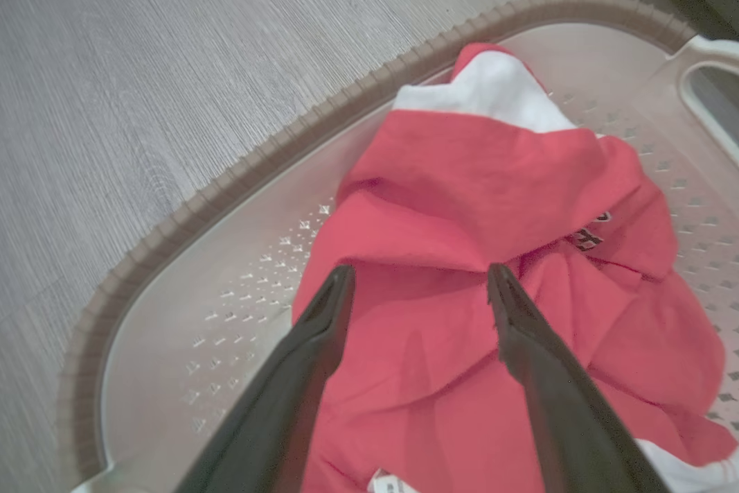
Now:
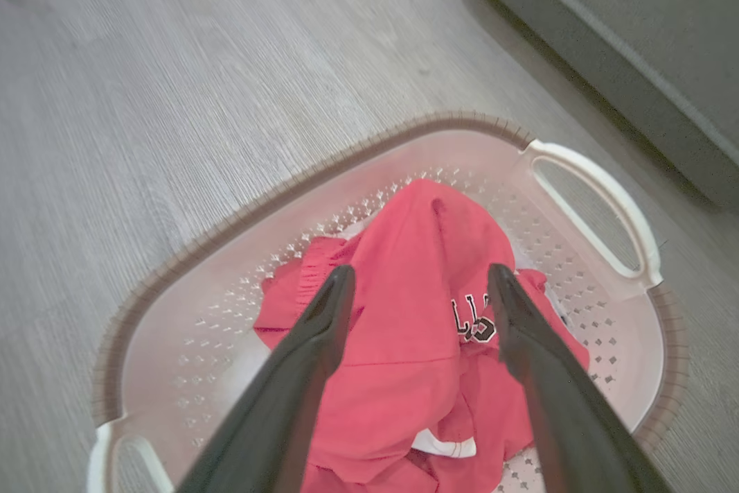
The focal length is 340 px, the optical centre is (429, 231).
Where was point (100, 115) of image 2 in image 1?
[78, 55]
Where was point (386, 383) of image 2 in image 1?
[480, 405]
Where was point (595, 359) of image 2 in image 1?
[734, 352]
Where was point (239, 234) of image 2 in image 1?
[252, 193]
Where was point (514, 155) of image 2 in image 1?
[656, 62]
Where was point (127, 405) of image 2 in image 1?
[113, 450]
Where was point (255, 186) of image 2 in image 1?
[269, 134]
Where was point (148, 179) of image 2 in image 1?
[140, 129]
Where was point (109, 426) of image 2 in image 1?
[87, 486]
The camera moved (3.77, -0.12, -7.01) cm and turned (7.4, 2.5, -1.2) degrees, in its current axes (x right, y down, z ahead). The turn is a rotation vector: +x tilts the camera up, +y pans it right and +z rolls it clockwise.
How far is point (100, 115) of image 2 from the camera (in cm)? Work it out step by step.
Same point in image 1: (78, 55)
Lens distortion: too large to triangulate
Estimated depth ≈ 38.0 cm
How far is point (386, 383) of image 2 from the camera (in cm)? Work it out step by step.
Same point in image 1: (480, 405)
Lens distortion: small
With the camera's turn undone = (480, 405) rotated by (-7.4, -2.5, 1.2) degrees = (464, 464)
Shift in y = 464 − 383 = 81 px
Pixels from centre = 464 − 231 = 233 px
Depth = (focal length × move down − pixels from centre × move ahead) ÷ shift = (340 × (-0.12) − 233 × (-7.01)) ÷ 81 = (-40.8 − (-1633.33)) ÷ 81 = 1592.53 ÷ 81 = 19.7 cm
